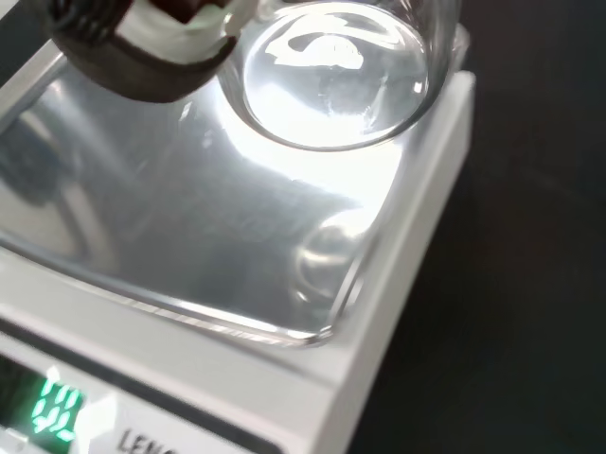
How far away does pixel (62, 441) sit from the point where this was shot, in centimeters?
19.6
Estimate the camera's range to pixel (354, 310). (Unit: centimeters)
19.4
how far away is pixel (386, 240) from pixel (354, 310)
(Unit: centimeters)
2.8
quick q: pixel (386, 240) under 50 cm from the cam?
yes
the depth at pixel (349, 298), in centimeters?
18.9
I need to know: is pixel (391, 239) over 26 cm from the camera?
no
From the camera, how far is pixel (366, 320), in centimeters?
19.2
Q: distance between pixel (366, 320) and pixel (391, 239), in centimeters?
3.1
